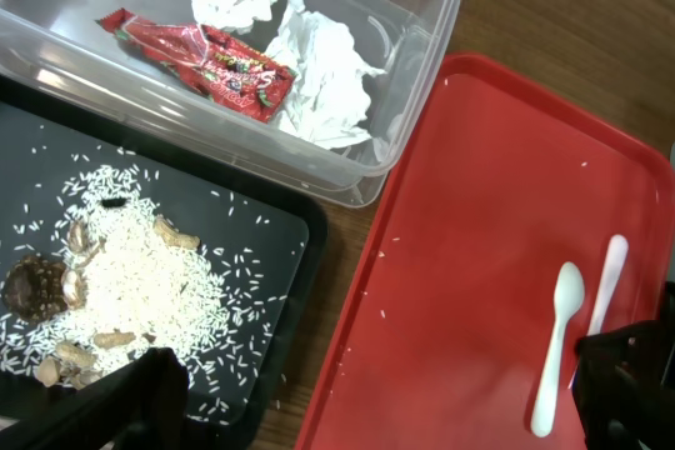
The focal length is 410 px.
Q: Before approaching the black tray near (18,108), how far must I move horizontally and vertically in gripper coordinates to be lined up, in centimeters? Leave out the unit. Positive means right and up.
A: (-25.2, 2.3)
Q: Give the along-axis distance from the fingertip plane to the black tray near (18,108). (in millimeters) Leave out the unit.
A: 215
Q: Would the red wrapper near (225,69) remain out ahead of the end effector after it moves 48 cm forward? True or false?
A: false
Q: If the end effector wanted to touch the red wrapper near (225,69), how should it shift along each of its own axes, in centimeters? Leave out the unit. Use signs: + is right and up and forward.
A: (-11.6, 4.5, 25.0)
